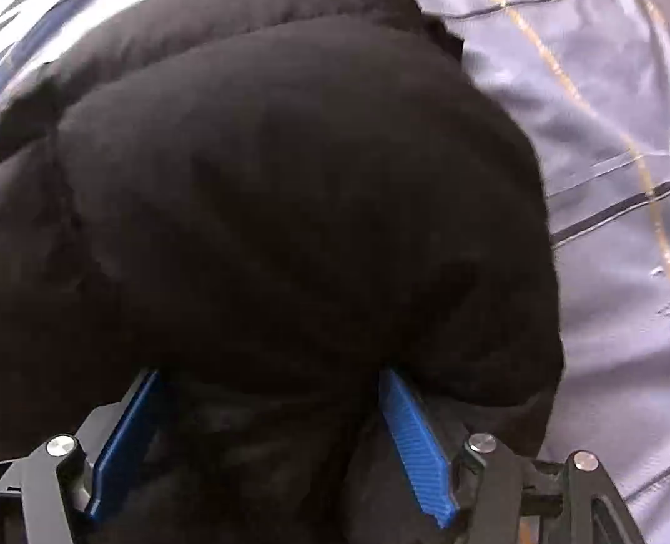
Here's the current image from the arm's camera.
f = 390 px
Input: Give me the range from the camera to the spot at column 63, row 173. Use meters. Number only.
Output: 0.097
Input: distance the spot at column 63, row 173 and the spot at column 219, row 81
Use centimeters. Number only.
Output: 6.0
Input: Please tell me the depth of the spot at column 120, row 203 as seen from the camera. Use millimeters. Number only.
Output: 93
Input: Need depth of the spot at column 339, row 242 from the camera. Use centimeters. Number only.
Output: 9.6
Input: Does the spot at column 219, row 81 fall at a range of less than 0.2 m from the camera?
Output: yes
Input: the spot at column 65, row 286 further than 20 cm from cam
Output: no
